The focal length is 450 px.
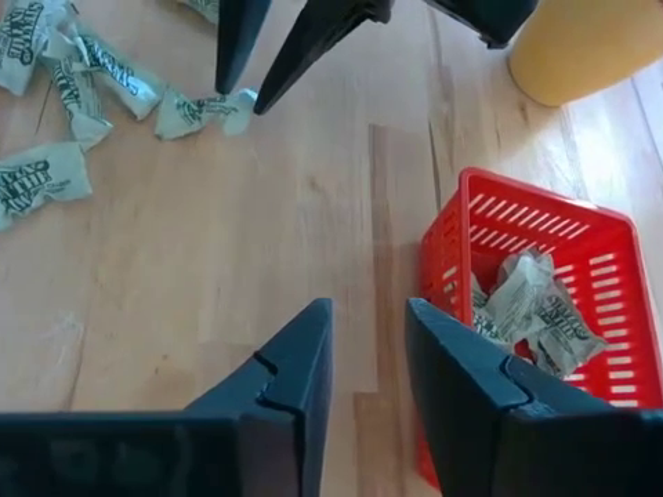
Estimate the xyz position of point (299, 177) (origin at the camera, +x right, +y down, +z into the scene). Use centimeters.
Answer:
(-1.7, -3.8, 24.2)

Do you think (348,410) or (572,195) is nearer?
(348,410)

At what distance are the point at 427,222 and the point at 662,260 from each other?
7.96 inches

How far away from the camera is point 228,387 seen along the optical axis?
0.065m

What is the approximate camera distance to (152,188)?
21.1 cm

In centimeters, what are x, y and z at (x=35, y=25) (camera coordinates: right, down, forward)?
(-13.6, -10.3, 20.6)

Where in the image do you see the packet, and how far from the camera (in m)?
[202, 113], 0.224 m

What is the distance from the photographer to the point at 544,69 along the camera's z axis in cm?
31.1

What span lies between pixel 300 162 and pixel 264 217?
4.0 cm

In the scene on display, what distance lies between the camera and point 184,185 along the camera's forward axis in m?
0.217

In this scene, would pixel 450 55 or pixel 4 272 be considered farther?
pixel 450 55

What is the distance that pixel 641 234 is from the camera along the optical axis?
330 mm

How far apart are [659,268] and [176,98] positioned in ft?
1.130

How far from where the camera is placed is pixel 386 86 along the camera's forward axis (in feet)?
0.941

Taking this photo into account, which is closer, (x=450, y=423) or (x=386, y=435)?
(x=450, y=423)

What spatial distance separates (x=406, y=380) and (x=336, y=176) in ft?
0.377

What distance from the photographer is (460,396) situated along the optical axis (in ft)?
0.246

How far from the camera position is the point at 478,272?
254 mm
